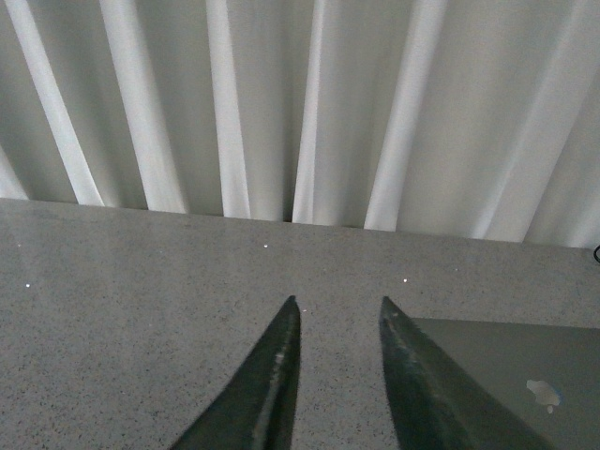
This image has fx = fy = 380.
Operator: please estimate depth for the laptop at <512, 361>
Report lengths in cm.
Robot: 42.2
Operator: How far from the camera would you say the spot at pixel <551, 381> is in cm?
Robot: 40.3
Operator: Looking at this photo, what's the depth of the spot at pixel <74, 162> in cm?
Robot: 66.8
Operator: Distance from camera to the spot at pixel <61, 339>: does it exceed 98 cm?
Robot: no
Operator: How long would a straight line from the spot at pixel <568, 159> to the laptop at <512, 361> be in cm?
Robot: 35.5
Operator: Assess if the spot at pixel <218, 344> is at a larger distance from the camera than the spot at pixel <568, 159>.
Robot: no
Operator: Compute the depth of the spot at pixel <87, 312> in camera coordinates. Report lengths in cm.
Robot: 47.3
Operator: How far apart are the spot at pixel <218, 344> and the spot at pixel <74, 162> in real space, point to point in cm?
Robot: 46.5
